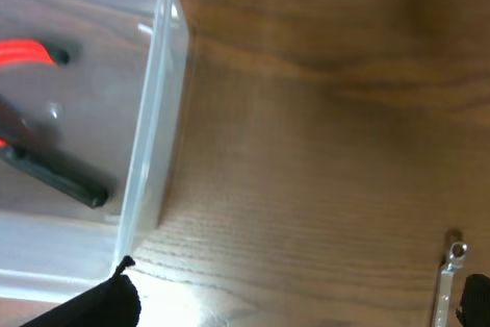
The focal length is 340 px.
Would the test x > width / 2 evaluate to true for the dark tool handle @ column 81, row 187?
no

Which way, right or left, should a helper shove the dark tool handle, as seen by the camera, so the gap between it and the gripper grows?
left

